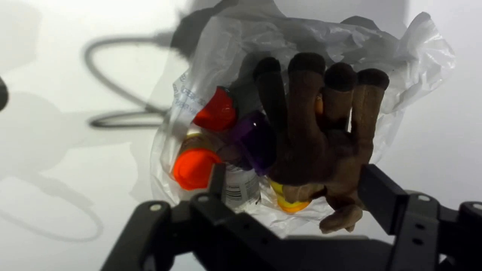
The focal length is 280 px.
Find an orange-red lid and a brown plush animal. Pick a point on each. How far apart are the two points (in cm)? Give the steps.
Orange-red lid: pixel (196, 160), depth ≈ 27.9 cm
Brown plush animal: pixel (324, 153), depth ≈ 22.9 cm
Offset in the image plane ≈ 11.4 cm
Depth offset = 27.9 - 22.9 = 5.0 cm
Straight-line distance = √(offset in the image plane² + depth offset²) = √(11.4² + 5.0²) = 12.4 cm
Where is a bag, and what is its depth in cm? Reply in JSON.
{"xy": [248, 34], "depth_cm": 25.2}
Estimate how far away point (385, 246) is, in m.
0.090
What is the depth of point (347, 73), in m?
0.225
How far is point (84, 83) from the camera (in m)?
0.277
